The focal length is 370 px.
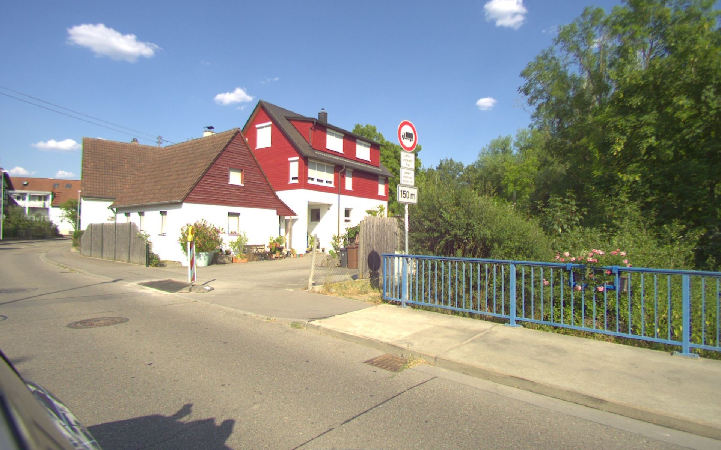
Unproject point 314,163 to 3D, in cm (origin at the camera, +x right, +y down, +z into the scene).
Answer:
(-270, -393, 2499)

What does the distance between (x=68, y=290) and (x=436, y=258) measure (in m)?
10.3

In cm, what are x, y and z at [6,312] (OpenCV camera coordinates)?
(-696, 172, 749)

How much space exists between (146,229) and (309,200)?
31.5ft

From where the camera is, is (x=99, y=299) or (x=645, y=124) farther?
(x=645, y=124)

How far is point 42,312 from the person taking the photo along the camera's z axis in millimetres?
7498

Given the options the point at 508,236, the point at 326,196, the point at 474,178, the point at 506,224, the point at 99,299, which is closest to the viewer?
the point at 508,236

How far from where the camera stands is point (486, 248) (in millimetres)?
7552

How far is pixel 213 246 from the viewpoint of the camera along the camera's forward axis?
17390mm

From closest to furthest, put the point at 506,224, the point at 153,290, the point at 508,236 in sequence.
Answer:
1. the point at 508,236
2. the point at 506,224
3. the point at 153,290

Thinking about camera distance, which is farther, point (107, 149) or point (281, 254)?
point (107, 149)

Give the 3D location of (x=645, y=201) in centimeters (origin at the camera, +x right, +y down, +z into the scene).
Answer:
(916, -70, 1181)

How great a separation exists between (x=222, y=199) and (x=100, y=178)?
21.3 metres

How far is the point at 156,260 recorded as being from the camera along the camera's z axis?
16.4m

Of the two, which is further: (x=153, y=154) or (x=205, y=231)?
(x=153, y=154)

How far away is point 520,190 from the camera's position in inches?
1530

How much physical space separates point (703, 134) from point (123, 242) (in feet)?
72.5

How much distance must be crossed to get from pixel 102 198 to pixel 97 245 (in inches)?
596

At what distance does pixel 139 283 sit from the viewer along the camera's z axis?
12.0 meters

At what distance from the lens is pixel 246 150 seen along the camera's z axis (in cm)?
2090

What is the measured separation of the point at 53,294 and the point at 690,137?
18006 millimetres

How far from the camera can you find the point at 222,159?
19652 millimetres

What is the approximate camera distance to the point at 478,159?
51265mm
